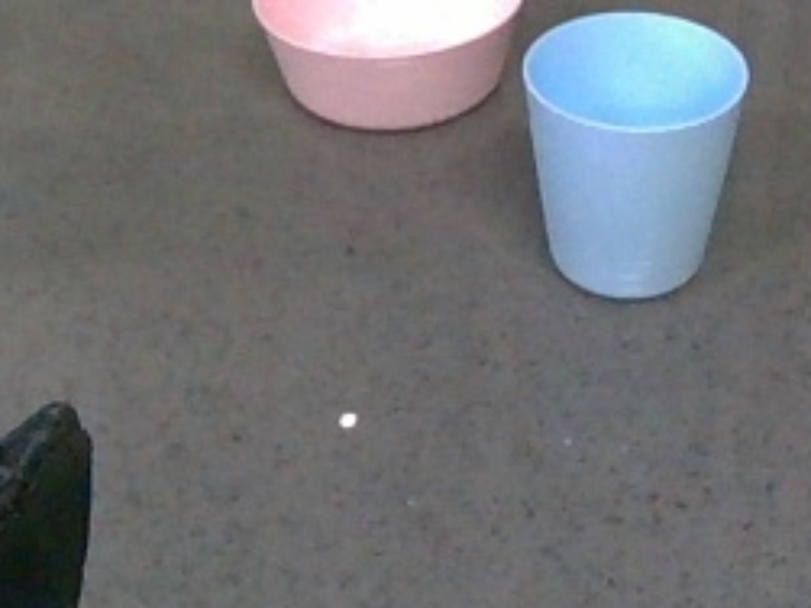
1. For someone facing the lens head-on, which arm, right or left, would have to reach across their body to touch the cup?
right
2. Suppose the arm on whichever side of the frame is closer handles the cup. Is that the right-side arm?
yes
